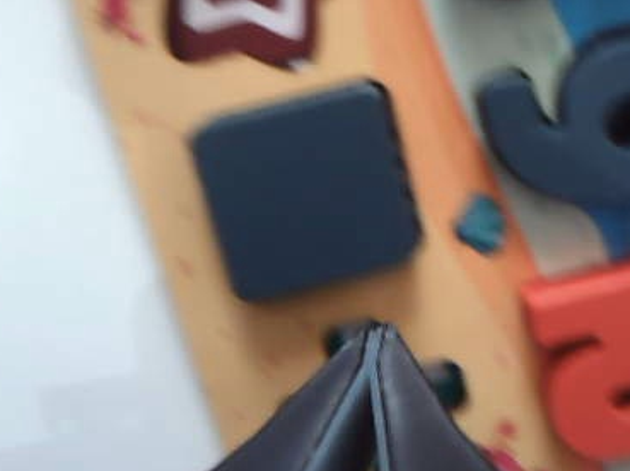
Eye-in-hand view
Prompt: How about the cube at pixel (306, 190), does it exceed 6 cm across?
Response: nope

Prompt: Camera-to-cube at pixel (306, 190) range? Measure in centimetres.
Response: 13.0

